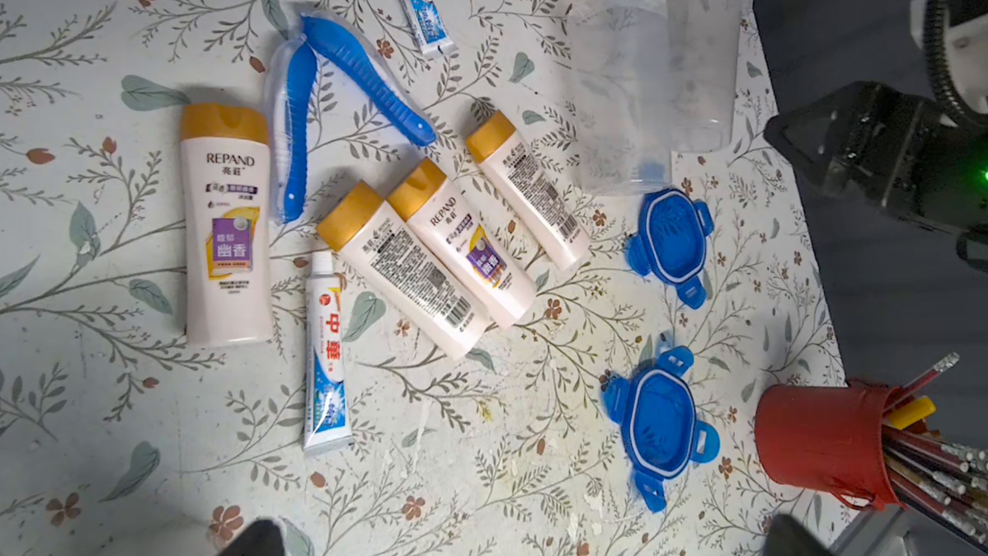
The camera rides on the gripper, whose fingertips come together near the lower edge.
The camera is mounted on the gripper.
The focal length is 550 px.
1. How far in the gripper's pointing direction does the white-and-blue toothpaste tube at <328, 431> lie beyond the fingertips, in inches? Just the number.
6.6
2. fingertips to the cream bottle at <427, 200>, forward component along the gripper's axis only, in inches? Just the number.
10.2
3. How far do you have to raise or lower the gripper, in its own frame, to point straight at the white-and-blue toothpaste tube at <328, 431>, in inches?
5.7 down
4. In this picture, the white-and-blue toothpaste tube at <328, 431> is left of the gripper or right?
left
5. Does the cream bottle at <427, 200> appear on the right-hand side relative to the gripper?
no
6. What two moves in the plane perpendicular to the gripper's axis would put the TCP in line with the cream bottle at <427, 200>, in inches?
2.2 left, 2.2 down
